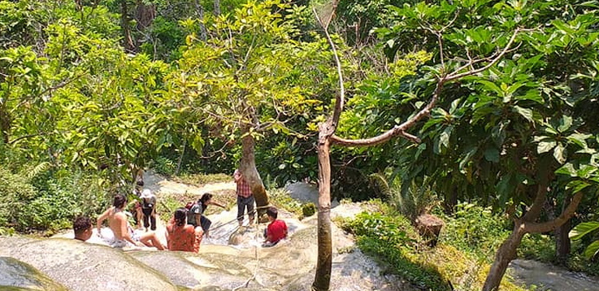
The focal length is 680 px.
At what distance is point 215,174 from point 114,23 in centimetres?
654

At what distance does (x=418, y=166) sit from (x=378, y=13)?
15.3 m

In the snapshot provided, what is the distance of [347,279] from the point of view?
8.80 m

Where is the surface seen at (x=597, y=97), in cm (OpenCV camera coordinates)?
(293, -48, 696)

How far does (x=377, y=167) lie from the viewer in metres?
15.5

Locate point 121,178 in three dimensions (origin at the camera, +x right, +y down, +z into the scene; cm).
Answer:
(-299, 55, 1135)

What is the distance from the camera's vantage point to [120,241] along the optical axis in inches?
342

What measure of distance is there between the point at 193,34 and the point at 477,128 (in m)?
5.81

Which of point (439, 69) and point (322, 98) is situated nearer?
point (439, 69)

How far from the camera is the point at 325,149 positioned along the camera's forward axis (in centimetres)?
716

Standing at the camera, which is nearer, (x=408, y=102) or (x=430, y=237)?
(x=408, y=102)

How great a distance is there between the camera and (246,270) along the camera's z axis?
851 centimetres

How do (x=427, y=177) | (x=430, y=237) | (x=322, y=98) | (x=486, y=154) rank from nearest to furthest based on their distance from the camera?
(x=486, y=154), (x=427, y=177), (x=430, y=237), (x=322, y=98)

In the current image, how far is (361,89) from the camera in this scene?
11.7m

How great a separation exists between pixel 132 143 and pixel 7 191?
2.00 m

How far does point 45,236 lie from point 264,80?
399cm

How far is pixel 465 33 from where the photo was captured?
787 centimetres

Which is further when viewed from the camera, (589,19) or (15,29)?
(15,29)

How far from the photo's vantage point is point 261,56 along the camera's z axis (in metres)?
11.2

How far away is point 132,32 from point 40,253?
754 inches

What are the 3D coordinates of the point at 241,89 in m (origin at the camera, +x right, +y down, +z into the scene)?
(-0.89, -0.86, 10.38)

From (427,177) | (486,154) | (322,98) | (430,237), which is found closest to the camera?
(486,154)

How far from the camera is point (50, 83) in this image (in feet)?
40.5
